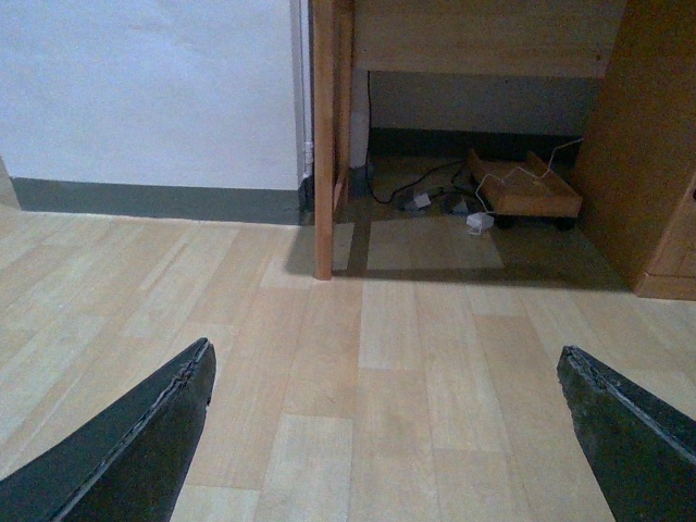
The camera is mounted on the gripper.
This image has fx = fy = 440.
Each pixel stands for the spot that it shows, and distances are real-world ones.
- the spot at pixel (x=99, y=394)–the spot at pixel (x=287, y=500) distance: 38.2 cm
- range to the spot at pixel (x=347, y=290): 101.3 cm
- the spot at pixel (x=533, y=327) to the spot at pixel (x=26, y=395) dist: 95.5 cm
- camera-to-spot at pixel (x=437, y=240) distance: 122.8 cm
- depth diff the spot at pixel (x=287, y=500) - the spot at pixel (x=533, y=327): -31.7 cm
